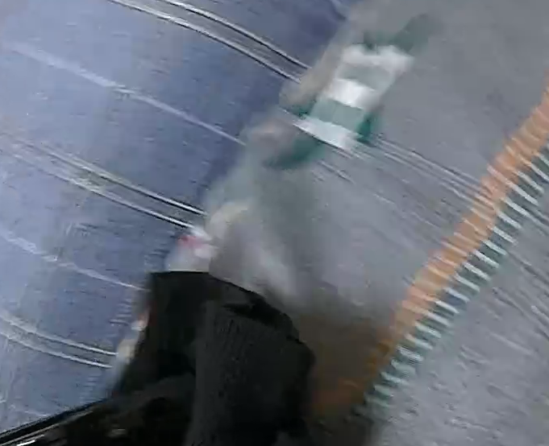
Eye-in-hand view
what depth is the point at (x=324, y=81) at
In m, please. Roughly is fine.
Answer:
about 0.28 m
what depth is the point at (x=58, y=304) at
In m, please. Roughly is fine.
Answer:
about 0.40 m
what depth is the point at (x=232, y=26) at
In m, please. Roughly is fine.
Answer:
about 0.38 m
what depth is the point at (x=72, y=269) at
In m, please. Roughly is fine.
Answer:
about 0.40 m
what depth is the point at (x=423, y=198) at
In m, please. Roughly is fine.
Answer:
about 0.15 m
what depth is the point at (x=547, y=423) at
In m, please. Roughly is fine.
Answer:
about 0.08 m
